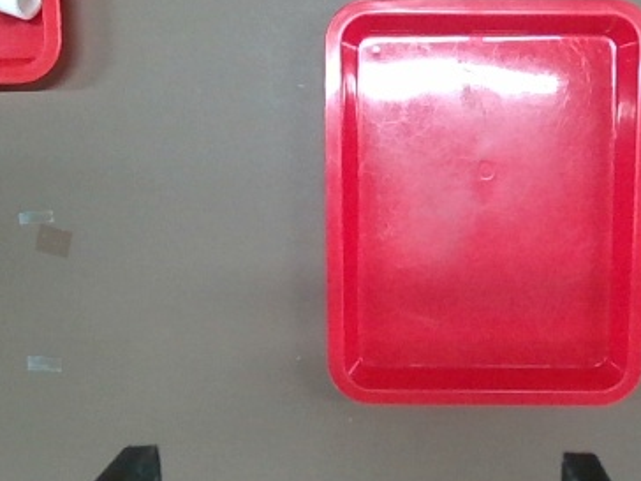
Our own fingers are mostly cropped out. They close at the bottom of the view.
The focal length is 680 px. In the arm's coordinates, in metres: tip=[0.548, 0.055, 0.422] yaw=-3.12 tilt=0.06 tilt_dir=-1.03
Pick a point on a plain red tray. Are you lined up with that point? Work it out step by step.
Plain red tray: pixel (488, 122)
Spot straight below the gripper: (410, 254)
Offset right in the image ≈ 0.067 m
Offset up in the image ≈ 0.113 m
Image right, in the arm's axes = (cos(yaw), sin(yaw)) = (cos(-3.12), sin(-3.12)) = (-1.000, -0.022)
Image up, in the arm's axes = (-sin(yaw), cos(yaw)) = (0.022, -1.000)
Move = offset right · image right + offset up · image up = 0.067 · (-1.000, -0.022) + 0.113 · (0.022, -1.000) = (-0.065, -0.114) m
Target = tip + move = (0.548, 0.055) + (-0.065, -0.114) = (0.483, -0.059) m
Distance to move = √((-0.065)² + (-0.114)²) = 0.131 m
Lined up (within 0.02 m)? 0.131 ≥ 0.02, so no
